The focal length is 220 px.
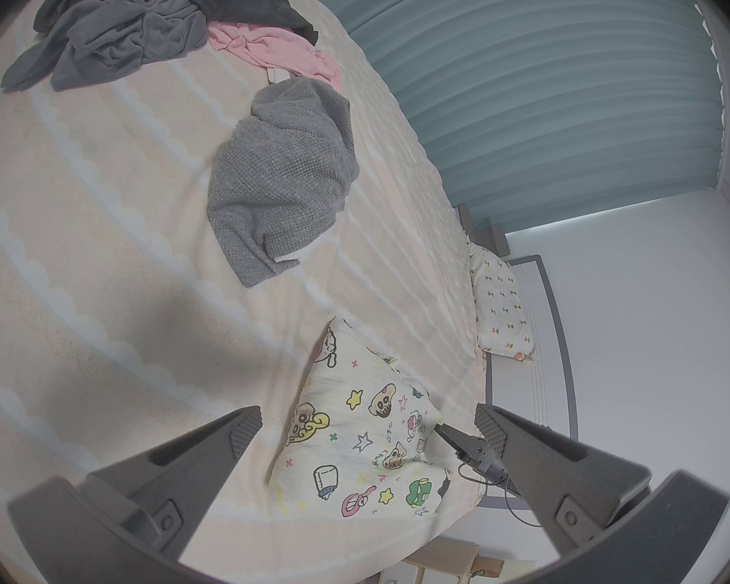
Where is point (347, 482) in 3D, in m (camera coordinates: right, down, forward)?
(-0.016, 0.168, 0.160)

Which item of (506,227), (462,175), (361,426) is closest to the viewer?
(361,426)

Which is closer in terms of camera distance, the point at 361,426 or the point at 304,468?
the point at 304,468

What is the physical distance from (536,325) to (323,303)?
1339mm

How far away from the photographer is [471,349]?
82.0 centimetres

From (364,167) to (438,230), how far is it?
0.445 m

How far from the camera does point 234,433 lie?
0.065m

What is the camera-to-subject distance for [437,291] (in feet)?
1.917

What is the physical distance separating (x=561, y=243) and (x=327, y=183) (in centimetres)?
180.8

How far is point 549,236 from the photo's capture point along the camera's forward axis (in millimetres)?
1368

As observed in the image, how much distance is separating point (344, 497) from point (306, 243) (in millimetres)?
227

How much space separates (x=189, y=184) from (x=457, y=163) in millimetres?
1528

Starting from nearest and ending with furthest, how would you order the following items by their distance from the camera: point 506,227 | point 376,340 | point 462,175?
1. point 376,340
2. point 462,175
3. point 506,227

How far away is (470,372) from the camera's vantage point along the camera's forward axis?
0.766 m

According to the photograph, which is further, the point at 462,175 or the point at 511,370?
the point at 462,175

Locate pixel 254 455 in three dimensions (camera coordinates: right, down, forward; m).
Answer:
(-0.092, 0.135, 0.149)

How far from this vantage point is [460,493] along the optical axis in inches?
20.69

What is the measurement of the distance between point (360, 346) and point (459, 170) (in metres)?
1.502

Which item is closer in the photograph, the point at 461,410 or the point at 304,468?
the point at 304,468

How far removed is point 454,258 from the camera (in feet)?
2.898

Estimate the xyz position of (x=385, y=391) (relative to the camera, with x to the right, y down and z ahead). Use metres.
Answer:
(0.024, 0.117, 0.250)

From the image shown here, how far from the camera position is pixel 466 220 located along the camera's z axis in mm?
1549

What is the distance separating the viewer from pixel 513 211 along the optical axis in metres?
1.456
